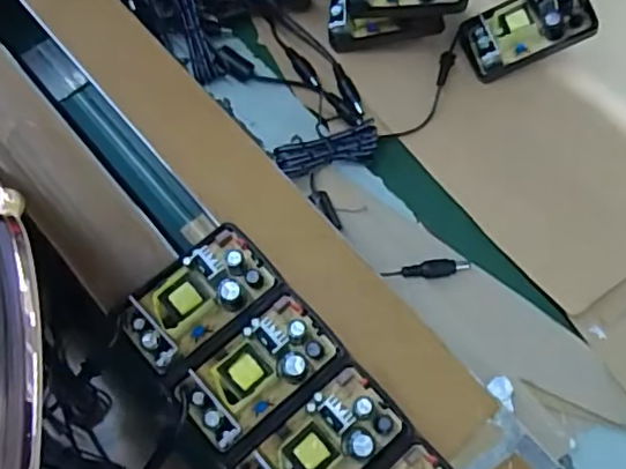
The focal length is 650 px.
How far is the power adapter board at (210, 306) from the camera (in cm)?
33.2
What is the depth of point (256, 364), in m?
0.310
